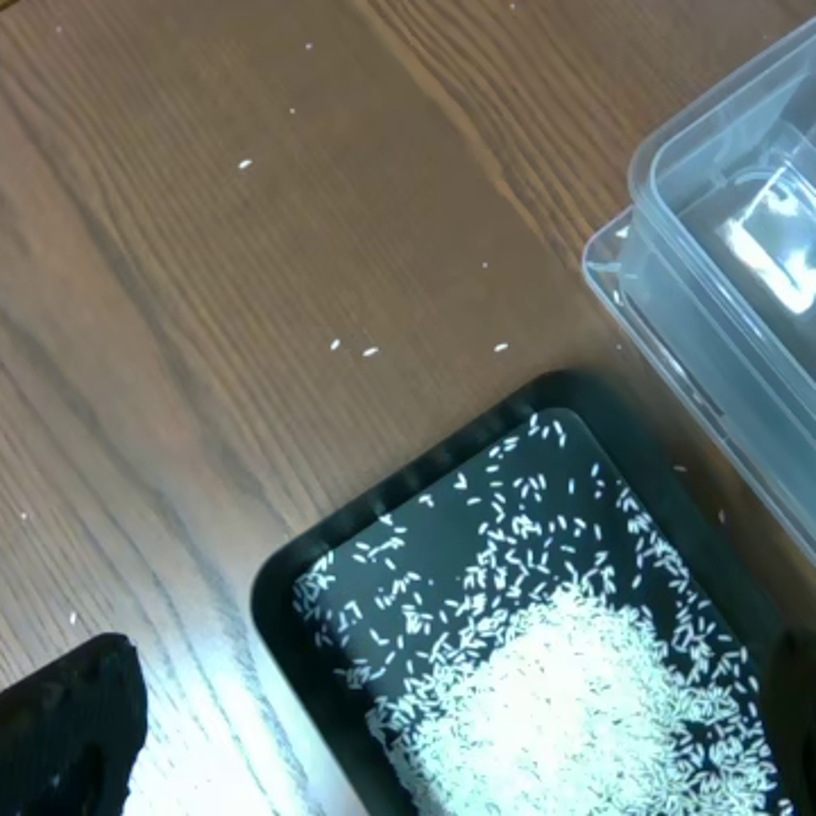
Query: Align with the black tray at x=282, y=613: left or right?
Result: left
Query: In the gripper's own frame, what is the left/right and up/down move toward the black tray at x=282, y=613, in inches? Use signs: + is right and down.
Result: (-3.0, 6.7)
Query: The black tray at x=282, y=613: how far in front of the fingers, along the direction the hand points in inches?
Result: 8.0
